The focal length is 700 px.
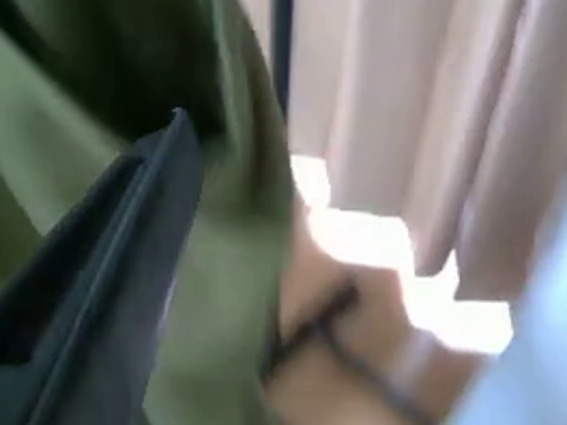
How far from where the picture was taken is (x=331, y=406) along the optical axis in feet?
3.327

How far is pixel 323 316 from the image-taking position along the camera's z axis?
43.48 inches

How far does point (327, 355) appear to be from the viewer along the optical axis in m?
1.061

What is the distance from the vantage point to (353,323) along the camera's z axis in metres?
1.092

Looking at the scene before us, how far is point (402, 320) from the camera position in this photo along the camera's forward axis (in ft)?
3.577
